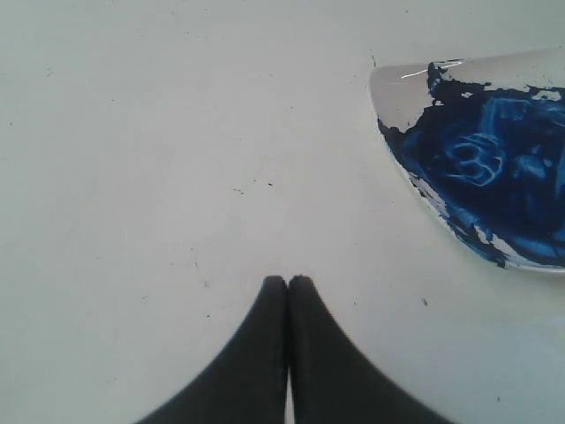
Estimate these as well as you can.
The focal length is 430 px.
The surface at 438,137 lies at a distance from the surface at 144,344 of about 27 centimetres.
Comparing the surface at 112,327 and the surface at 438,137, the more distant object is the surface at 438,137.
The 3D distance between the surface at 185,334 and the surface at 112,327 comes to 4 centimetres.
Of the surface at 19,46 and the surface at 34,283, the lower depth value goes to the surface at 34,283.
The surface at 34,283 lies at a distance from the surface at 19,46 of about 32 centimetres.
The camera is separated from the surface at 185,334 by 24 centimetres.
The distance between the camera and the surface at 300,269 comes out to 27 centimetres.
